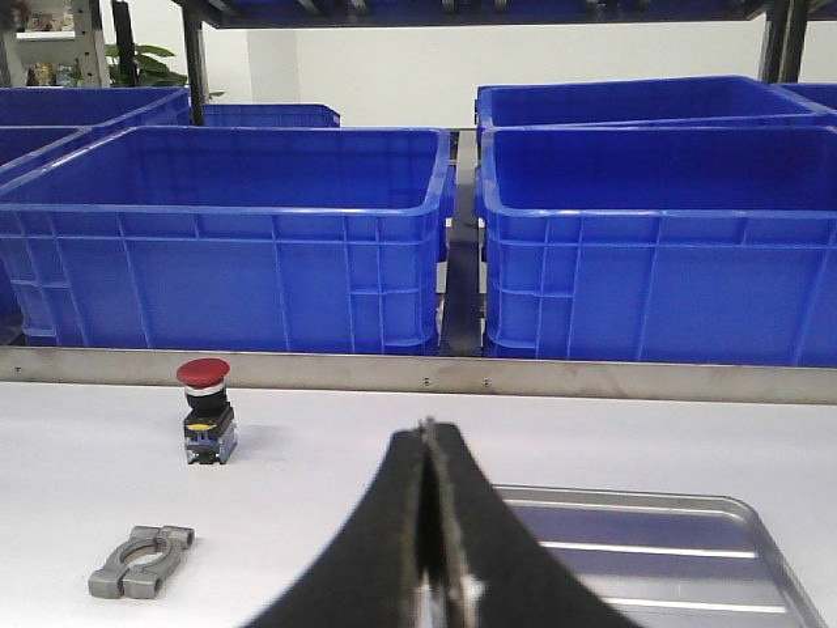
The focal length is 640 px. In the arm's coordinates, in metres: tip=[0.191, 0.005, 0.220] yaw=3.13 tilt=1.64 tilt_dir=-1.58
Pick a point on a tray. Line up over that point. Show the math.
Tray: pixel (682, 555)
Where the gripper would land: below the picture
Error right in the picture ≈ 0.150 m
Error up in the picture ≈ 0.236 m
Picture right, in the arm's axes = (cos(yaw), sin(yaw)) = (cos(3.13), sin(3.13)) = (-1.000, 0.012)
Picture up, in the arm's axes = (-sin(yaw), cos(yaw)) = (-0.012, -1.000)
Move = error right × picture right + error up × picture up = 0.150 × (-1.000, 0.012) + 0.236 × (-0.012, -1.000) = (-0.153, -0.234) m
New position = tip + move = (0.191, 0.005) + (-0.153, -0.234) = (0.038, -0.229) m
Length of the move = √((-0.153)² + (-0.234)²) = 0.280 m
Lined up already (within 0.02 m)? 0.280 ≥ 0.02, so no
